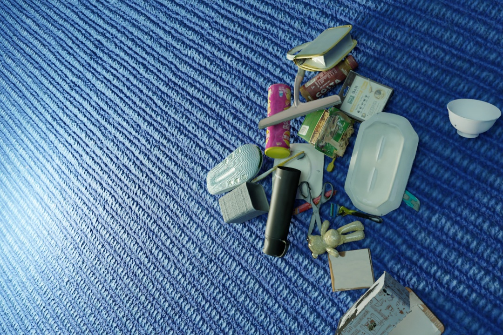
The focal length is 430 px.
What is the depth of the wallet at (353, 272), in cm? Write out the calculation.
Edges: (330, 273), (372, 267)
Real size across the line of sight ≈ 11.1 cm
Size in the image = sqrt((372 - 330)^2 + (273 - 267)^2) = 42 px
Depth = focal length * real size / size in the image = 430 * 11.1 / 42 = 113.6 cm
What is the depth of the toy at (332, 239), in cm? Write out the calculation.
Edges: (307, 239), (364, 237)
Real size across the line of sight ≈ 15.0 cm
Size in the image = sqrt((364 - 307)^2 + (239 - 237)^2) = 57 px
Depth = focal length * real size / size in the image = 430 * 15.0 / 57 = 113.2 cm
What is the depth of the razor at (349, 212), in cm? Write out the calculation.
Edges: (336, 211), (382, 219)
Real size across the line of sight ≈ 12.2 cm
Size in the image = sqrt((382 - 336)^2 + (219 - 211)^2) = 47 px
Depth = focal length * real size / size in the image = 430 * 12.2 / 47 = 111.6 cm
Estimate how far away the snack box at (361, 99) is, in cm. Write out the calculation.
Edges: (340, 89), (383, 109)
Real size across the line of sight ≈ 12.7 cm
Size in the image = sqrt((383 - 340)^2 + (109 - 89)^2) = 47 px
Depth = focal length * real size / size in the image = 430 * 12.7 / 47 = 116.2 cm
